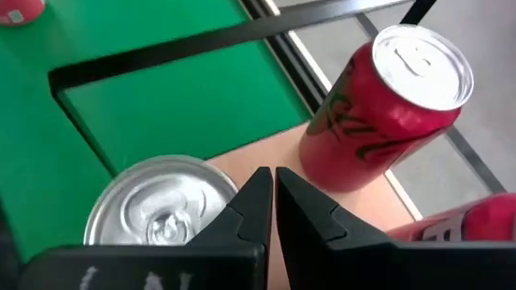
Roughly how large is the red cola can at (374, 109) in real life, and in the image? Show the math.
Physical span ≈ 12.8 cm
Endpoints: (301, 164), (456, 48)
Span in the image = √((456 - 301)² + (164 - 48)²) = 194 px
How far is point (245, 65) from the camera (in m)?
0.36
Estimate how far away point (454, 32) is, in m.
1.77
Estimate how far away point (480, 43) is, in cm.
175.0
